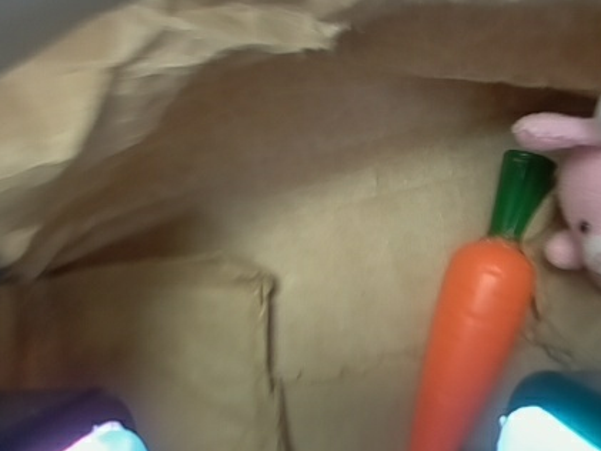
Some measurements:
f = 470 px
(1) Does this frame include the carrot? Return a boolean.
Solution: True
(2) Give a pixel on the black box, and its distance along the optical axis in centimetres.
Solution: I don't see any black box in this image.
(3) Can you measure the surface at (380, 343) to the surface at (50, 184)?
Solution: Looks like 12.0 cm.
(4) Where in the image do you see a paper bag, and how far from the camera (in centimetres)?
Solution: (236, 147), 16.2 cm
